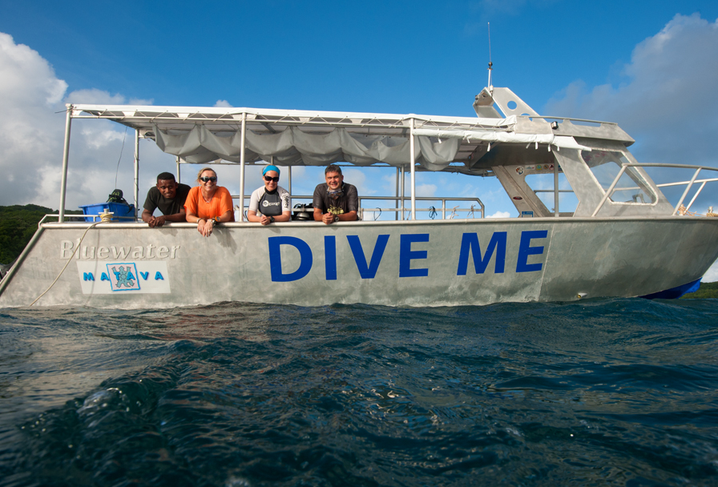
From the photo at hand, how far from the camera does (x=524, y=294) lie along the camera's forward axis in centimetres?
557

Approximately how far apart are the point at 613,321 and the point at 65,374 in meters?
4.63

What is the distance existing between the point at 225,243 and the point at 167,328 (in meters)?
1.65

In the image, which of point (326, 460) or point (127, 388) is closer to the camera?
point (326, 460)

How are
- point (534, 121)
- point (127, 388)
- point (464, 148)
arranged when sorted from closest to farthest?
point (127, 388) → point (534, 121) → point (464, 148)

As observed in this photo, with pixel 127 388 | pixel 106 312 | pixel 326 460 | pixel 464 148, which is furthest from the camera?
pixel 464 148

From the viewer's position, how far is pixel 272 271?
5.36m

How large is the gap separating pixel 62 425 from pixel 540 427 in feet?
6.17

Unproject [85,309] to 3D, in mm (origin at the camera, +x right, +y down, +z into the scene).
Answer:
(-3489, 838, 5473)

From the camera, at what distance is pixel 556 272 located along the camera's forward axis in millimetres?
5548

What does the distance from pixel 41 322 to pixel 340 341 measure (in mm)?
3301

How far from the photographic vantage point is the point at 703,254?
599 cm

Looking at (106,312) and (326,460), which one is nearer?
(326,460)

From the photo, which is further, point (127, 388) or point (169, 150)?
point (169, 150)

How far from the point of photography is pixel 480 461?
56.6 inches

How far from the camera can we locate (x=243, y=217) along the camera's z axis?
550 cm

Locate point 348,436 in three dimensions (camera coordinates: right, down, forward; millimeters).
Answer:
(-37, 739, 1603)

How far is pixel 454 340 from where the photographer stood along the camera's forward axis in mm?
3367

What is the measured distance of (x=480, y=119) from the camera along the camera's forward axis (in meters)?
6.08

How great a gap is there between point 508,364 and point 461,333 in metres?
1.02

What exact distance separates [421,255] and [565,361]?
2753 millimetres

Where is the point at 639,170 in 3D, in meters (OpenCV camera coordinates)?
(4.32, -1.13, 6.09)

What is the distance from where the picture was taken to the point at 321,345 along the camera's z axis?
3.06 m
